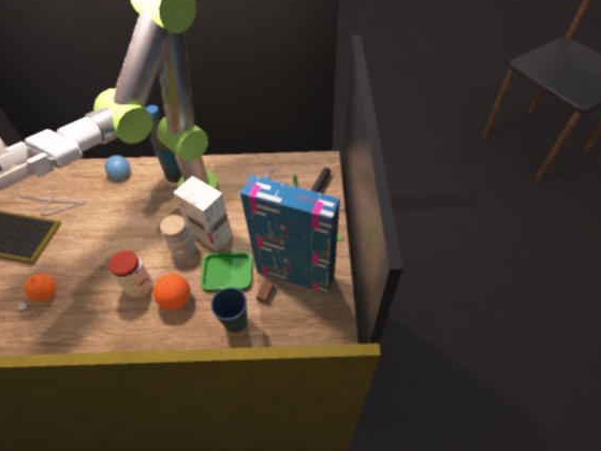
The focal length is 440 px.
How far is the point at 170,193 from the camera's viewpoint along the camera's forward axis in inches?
47.85

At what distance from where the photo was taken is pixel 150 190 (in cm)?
122.4

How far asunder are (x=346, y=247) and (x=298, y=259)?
0.645 ft

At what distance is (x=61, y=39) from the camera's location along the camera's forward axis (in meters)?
1.373

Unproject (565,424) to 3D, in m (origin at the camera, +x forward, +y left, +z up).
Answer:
(1.556, -0.957, -0.721)

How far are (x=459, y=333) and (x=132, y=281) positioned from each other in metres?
1.340

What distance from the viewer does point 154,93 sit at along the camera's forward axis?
1540 mm

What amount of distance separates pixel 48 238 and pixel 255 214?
61.7 cm

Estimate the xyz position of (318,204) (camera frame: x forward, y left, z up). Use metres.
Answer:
(0.802, -0.033, 0.038)

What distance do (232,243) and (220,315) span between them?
0.218m

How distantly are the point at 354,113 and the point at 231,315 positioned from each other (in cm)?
54.1

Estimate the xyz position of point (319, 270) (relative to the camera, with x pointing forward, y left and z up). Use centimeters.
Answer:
(94.1, -4.1, -9.7)

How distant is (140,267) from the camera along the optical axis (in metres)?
0.969

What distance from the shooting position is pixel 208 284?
3.408 feet

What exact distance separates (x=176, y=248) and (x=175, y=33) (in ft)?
1.532

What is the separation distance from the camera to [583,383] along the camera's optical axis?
163.9 centimetres

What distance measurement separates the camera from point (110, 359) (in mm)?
734

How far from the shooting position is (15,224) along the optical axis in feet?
3.756
